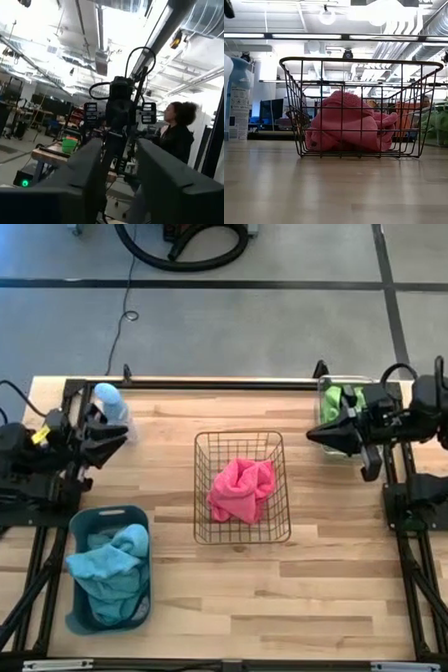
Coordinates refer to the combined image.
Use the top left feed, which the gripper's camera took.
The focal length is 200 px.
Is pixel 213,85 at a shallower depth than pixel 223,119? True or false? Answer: False
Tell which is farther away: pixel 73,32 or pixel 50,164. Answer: Pixel 73,32, by depth.
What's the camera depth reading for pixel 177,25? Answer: The camera is 2.04 metres from pixel 177,25.
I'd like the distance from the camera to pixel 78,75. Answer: The depth is 5.79 metres.
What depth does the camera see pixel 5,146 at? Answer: 4.68 metres, roughly.
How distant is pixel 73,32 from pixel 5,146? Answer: That's roughly 3.11 metres.
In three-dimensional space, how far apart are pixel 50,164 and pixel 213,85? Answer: Somewhere around 4.58 metres.
